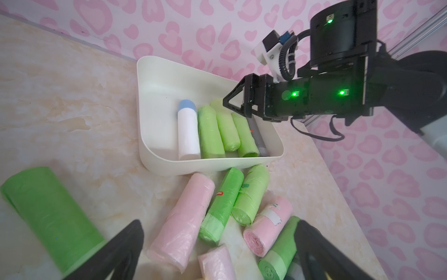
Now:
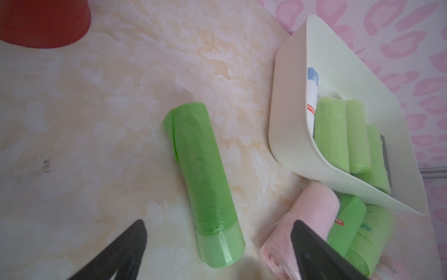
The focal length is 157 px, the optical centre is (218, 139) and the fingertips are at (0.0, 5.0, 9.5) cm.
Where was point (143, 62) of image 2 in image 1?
out of view
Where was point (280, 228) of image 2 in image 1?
[162, 226]
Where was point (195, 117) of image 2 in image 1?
[26, 183]
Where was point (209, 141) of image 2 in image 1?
[54, 193]
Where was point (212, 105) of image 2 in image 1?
[72, 158]
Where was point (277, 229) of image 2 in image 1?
[161, 229]
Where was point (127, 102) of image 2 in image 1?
out of view
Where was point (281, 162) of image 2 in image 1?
[159, 174]
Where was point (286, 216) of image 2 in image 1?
[170, 213]
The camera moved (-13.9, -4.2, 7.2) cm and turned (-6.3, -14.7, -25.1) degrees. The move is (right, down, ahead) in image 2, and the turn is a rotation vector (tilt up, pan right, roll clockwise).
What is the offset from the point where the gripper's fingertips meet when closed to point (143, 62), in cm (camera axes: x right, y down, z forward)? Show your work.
Same point in image 1: out of view, so can't triangulate
Estimated depth ≈ 18.9 cm
Right of the camera ≈ -9.0 cm
Down from the camera ≈ -8.7 cm
Offset = (right, down, depth) - fingertips = (-9.0, -8.7, 18.9) - (0.0, 5.0, 9.5) = (-9.0, -13.7, 9.4) cm
Is that point where the fingertips would close? no
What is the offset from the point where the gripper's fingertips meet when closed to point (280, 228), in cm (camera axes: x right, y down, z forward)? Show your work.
Same point in image 1: (162, 226)
Lens distortion: small
Corrected for the turn = (162, 226) rotated by (6.3, 14.7, 25.1) degrees = (181, 180)
Disparity in x = 181 - 280 = -99 px
Pixels from centre = 181 - 218 = -37 px
Depth = (focal length * move right - pixels from centre * move ahead) / disparity = (157 * (-13.9) - (-37) * 7.2) / (-99) = (-2182.3 - (-266.4)) / (-99) = -1915.9 / (-99) = 19.4 cm
Right of the camera ≈ 7.6 cm
Down from the camera ≈ 10.4 cm
Offset = (right, down, depth) - fingertips = (7.6, 10.4, 19.4) - (0.0, 5.0, 9.5) = (7.6, 5.4, 9.9) cm
Is that point where the fingertips would close? no
